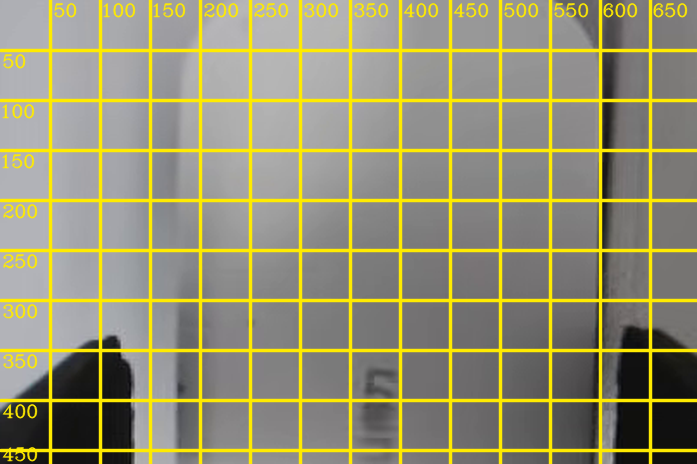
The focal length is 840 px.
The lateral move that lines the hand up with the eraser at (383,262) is 0.2cm to the right.
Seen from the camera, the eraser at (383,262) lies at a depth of 12.2cm.
